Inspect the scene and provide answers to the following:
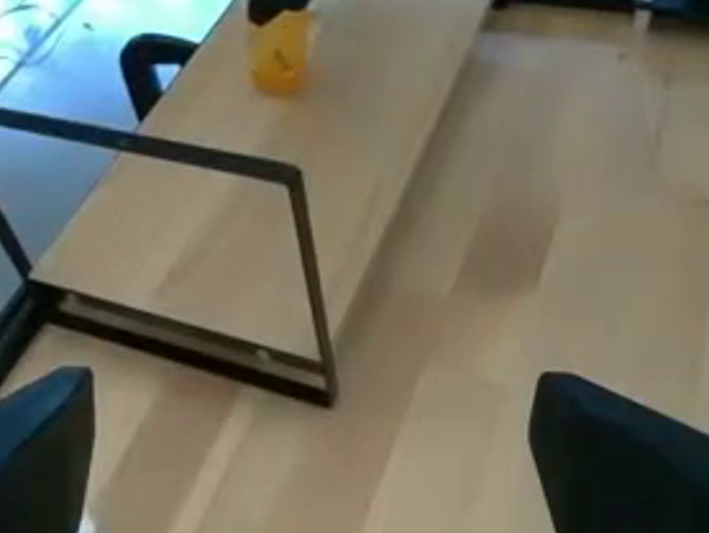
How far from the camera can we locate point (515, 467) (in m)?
0.44

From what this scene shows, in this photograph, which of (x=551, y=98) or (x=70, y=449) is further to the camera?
(x=551, y=98)

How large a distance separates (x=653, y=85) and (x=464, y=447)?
1.067ft

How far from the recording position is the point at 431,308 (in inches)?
20.10

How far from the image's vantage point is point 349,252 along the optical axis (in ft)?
1.59

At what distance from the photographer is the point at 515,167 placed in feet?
1.91

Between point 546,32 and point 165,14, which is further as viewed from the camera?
point 165,14

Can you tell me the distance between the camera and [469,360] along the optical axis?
48.6 centimetres

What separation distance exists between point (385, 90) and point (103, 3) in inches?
80.67

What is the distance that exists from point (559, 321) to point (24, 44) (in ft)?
7.07

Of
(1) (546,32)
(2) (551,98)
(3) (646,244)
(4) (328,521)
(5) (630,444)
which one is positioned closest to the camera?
(5) (630,444)

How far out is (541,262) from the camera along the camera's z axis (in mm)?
529

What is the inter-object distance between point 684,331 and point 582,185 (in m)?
0.12

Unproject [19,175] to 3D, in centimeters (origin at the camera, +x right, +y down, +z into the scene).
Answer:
(-66.1, -18.0, 156.0)

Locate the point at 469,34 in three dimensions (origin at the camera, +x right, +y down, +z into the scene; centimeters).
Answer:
(8.0, -16.6, 61.0)

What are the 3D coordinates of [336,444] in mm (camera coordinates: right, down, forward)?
(-11, 98, 456)

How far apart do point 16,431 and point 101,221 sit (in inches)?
17.99

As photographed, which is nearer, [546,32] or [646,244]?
[646,244]

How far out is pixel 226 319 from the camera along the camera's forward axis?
46.0 centimetres

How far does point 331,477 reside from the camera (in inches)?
17.45

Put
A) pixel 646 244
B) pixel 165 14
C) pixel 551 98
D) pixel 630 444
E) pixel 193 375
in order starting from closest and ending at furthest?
1. pixel 630 444
2. pixel 193 375
3. pixel 646 244
4. pixel 551 98
5. pixel 165 14

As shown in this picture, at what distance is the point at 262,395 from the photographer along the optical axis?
47.8 cm

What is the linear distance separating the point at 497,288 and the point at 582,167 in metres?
0.12
